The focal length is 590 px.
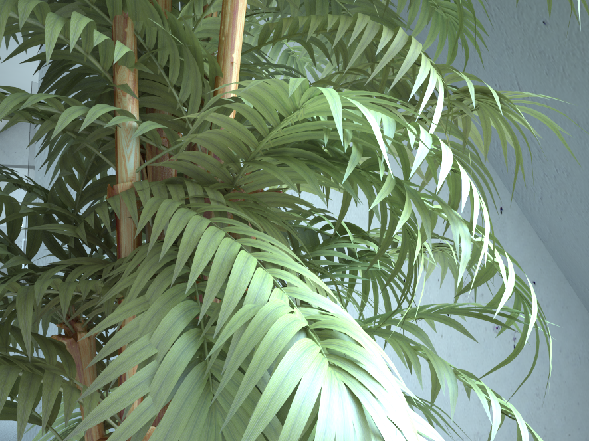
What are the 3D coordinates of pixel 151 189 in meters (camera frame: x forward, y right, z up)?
(0.54, -0.13, 0.03)

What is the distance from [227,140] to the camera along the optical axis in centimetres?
51

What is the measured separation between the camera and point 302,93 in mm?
414

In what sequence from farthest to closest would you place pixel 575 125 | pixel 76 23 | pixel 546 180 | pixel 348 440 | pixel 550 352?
pixel 546 180
pixel 575 125
pixel 550 352
pixel 76 23
pixel 348 440

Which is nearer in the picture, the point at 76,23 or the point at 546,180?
the point at 76,23

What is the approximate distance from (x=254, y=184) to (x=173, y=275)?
200mm

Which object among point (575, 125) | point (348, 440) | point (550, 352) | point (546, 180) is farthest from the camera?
point (546, 180)

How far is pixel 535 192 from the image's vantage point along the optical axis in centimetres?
176

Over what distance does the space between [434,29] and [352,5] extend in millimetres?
122

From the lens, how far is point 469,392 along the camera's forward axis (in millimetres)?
693

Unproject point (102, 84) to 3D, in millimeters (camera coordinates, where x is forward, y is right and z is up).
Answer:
(751, -244, 172)

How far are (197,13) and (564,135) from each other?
119 centimetres

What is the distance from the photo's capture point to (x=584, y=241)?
1.70 m

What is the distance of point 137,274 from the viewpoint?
45 cm

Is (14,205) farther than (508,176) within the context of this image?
No

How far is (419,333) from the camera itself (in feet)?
1.91

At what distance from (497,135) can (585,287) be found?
0.56 metres

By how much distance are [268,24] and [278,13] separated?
0.63 feet

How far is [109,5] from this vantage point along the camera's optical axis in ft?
1.84

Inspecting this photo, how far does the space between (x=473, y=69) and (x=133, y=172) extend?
1328 mm

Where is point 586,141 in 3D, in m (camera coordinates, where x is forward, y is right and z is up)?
(1.45, 0.72, 0.19)

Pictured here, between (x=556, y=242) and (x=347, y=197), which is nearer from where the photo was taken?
(x=347, y=197)

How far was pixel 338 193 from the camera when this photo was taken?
69.5 inches
